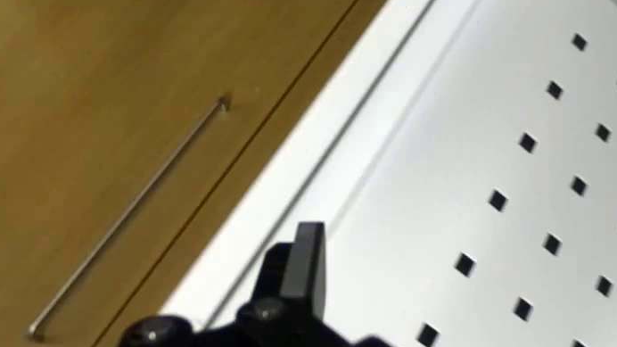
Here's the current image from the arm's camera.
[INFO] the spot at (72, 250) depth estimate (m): 1.41
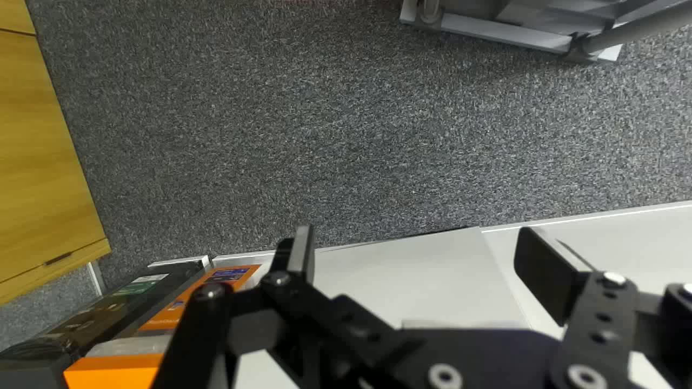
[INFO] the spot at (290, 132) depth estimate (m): 1.30
